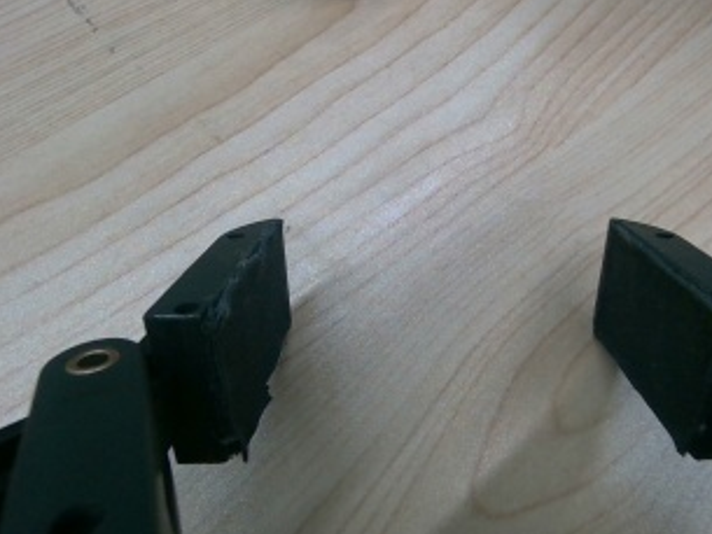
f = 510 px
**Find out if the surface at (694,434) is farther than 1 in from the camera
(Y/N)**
Y

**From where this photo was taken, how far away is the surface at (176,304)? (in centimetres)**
6.8

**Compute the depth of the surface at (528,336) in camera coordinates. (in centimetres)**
10.0

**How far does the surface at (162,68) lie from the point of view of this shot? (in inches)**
5.6

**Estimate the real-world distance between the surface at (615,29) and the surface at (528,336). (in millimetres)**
98

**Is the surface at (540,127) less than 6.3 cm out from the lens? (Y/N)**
N

